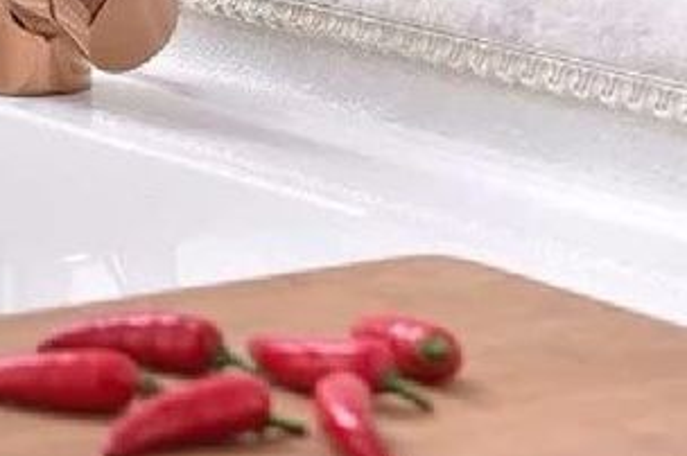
### How far off is the red chili pepper at <154, 342> from whoever took this picture?
A. 1.2 metres B. 1.8 metres
B

### From where this photo was taken, how far away is the surface at <471, 181>?
A. 2.2 metres B. 4.6 metres
A

### Using depth, how far is the surface at <566, 170> from the red chili pepper at <154, 342>?
A. 0.4 metres B. 0.3 metres
A

### From the viewpoint of this shot, is the surface at <394, 93> under 5 metres away?
A. Yes B. No
A

### distance camera the surface at <566, 170>
A. 1.4 metres B. 3.5 metres C. 2.2 metres
C

### What depth does the camera see the surface at <116, 53> at?
A. 4.9 metres B. 2.3 metres C. 0.5 metres D. 1.1 metres
B

